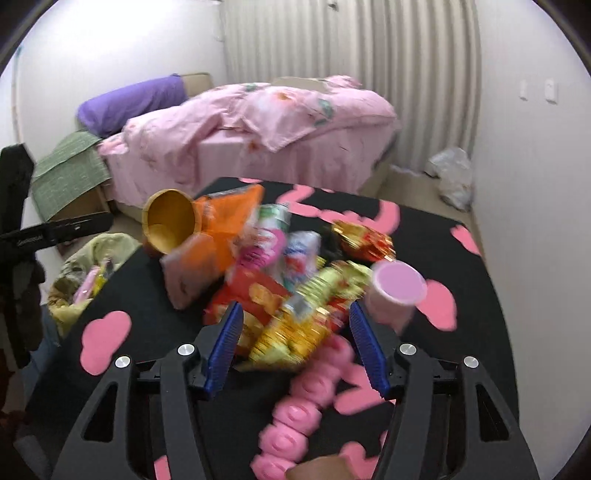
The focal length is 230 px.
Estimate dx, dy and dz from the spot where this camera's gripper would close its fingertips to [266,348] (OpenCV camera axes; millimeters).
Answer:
(-20, 27, 5)

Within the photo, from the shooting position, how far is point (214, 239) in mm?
178

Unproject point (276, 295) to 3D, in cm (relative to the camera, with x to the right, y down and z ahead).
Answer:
(-1.5, 3.8, 17.8)

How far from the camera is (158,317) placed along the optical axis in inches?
8.06

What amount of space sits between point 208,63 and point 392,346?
308.0 centimetres

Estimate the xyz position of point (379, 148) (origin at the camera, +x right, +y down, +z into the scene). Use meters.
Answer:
(0.401, -0.477, 0.971)

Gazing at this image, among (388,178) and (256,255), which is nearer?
(256,255)

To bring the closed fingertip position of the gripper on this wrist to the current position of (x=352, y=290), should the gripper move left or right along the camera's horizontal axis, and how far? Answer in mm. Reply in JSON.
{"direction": "right", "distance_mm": 49}

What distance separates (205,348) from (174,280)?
0.140 metres

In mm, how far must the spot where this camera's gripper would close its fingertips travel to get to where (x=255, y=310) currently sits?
48

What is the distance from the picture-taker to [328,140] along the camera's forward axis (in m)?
0.498

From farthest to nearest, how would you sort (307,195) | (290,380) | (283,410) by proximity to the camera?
(307,195)
(290,380)
(283,410)

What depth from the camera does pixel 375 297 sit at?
17.2cm

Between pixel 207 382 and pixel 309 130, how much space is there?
49.6 centimetres

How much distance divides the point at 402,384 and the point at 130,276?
316mm

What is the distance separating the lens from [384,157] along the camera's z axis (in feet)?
4.059

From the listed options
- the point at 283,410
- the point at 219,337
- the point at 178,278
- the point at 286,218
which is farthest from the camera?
the point at 286,218

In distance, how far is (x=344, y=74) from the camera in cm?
166.9

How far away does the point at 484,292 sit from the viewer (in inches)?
9.32

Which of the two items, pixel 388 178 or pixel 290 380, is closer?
pixel 290 380

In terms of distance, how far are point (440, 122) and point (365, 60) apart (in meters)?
0.881

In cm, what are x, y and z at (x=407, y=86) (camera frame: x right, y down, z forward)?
(98.5, -142.6, 145.6)

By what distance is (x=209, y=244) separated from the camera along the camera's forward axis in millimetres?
176

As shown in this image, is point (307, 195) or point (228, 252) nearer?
point (228, 252)

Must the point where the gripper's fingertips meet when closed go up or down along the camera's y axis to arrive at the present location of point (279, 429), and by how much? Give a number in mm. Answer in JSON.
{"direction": "down", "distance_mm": 90}

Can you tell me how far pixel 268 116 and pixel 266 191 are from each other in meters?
0.178

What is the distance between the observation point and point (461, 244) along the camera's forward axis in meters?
0.318
